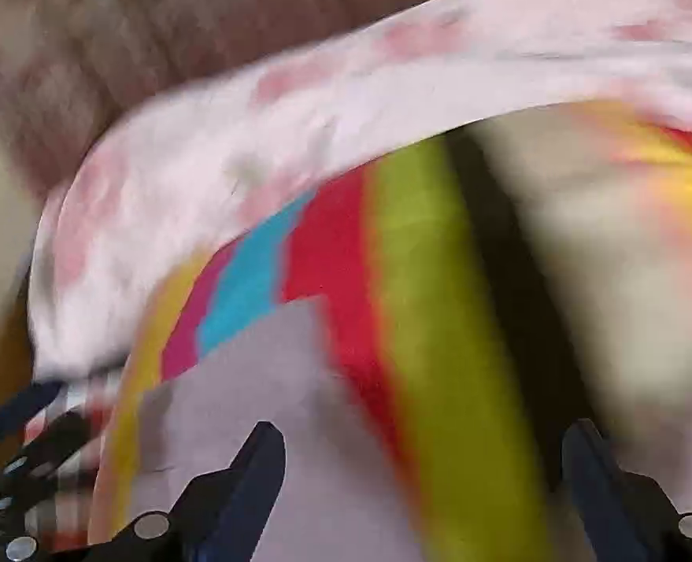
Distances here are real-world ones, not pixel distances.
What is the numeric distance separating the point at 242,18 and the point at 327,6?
29.8cm

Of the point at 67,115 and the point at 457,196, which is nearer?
the point at 457,196

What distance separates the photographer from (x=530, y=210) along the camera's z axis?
0.807 ft

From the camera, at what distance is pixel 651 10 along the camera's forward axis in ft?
2.244

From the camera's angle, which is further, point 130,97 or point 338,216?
point 130,97

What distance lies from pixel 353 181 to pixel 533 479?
246 millimetres

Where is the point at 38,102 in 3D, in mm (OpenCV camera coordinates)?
(-1176, -667, 1472)

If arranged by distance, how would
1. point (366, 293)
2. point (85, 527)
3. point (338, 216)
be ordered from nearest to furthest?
1. point (366, 293)
2. point (338, 216)
3. point (85, 527)

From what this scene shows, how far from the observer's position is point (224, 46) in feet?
5.105

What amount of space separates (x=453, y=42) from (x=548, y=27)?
176 millimetres

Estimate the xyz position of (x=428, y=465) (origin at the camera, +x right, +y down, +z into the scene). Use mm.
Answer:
(33, 76, 189)

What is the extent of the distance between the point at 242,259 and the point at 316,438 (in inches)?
6.92

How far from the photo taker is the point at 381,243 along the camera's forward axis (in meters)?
0.277

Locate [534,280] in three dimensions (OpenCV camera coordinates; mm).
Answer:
(91, -1, 223)

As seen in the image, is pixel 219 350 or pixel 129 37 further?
pixel 129 37

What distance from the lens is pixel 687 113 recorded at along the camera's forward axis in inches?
14.50

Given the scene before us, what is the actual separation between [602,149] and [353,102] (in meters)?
0.332

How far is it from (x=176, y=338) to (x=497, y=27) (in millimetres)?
713

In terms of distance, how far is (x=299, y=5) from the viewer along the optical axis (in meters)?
1.503

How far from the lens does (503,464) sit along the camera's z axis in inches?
7.03

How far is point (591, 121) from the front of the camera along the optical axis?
11.31 inches

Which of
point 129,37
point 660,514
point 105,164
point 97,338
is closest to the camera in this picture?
point 660,514

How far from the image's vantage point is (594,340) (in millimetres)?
197
